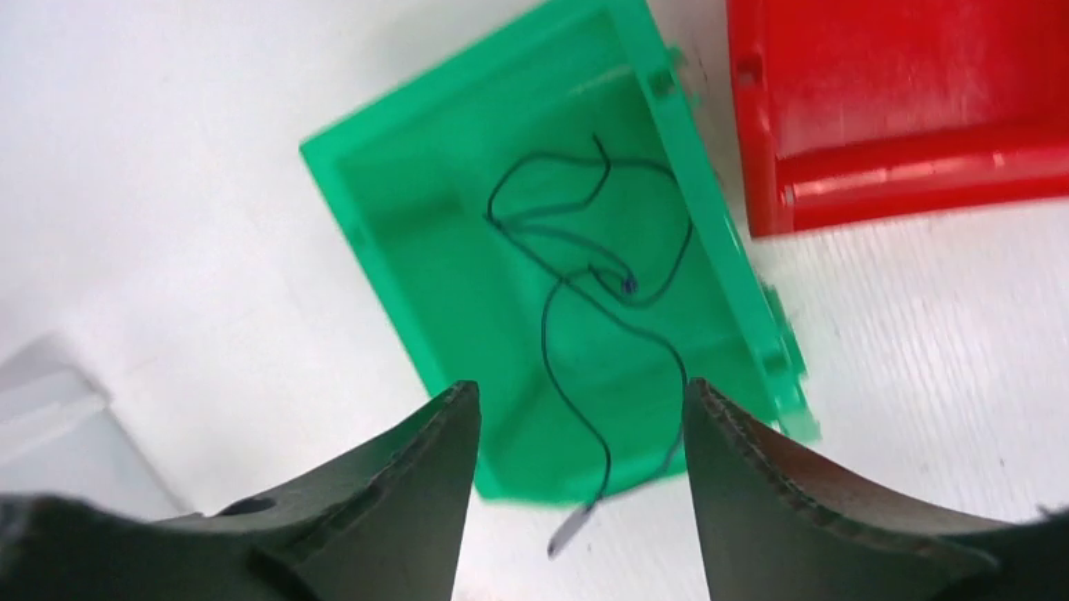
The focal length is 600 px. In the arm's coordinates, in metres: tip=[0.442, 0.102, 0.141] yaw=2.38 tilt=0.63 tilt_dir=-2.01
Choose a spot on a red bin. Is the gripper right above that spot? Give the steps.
Red bin: pixel (937, 94)
Where the gripper would land: (646, 280)
Offset right in the image ~ 0.107 m
Offset up in the image ~ 0.077 m
Image right, in the arm's axes = (cos(yaw), sin(yaw)) = (cos(2.38), sin(2.38)) = (-0.724, 0.690)
Image up, in the arm's axes = (-sin(yaw), cos(yaw)) = (-0.690, -0.724)
Move = offset right * image right + offset up * image up = 0.107 * (-0.724, 0.690) + 0.077 * (-0.690, -0.724) = (-0.131, 0.018) m
Target = tip + move = (0.442, 0.102) + (-0.131, 0.018) = (0.311, 0.120) m
Distance to move = sqrt((-0.131)**2 + 0.018**2) = 0.132 m
Lined up (within 0.02 m)? 0.132 >= 0.02, so no
